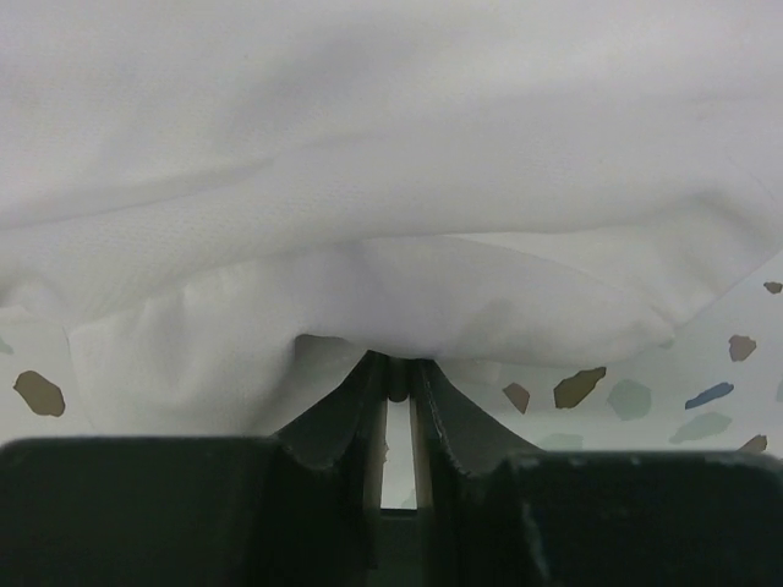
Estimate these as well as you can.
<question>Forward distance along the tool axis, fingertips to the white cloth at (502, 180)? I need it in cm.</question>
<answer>around 2.3 cm</answer>
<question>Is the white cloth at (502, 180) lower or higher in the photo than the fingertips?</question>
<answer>higher</answer>
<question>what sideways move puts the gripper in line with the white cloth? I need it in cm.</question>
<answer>right: 2.8 cm</answer>
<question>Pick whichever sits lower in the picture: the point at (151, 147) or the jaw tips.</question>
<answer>the jaw tips</answer>
